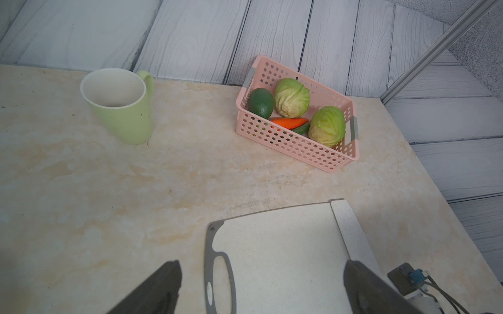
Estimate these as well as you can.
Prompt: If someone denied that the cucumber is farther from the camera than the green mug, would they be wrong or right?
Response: wrong

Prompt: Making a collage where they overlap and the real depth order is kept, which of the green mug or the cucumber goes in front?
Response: the green mug

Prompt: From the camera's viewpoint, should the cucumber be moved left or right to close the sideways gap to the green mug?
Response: left

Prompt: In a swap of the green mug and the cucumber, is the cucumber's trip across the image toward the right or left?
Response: left

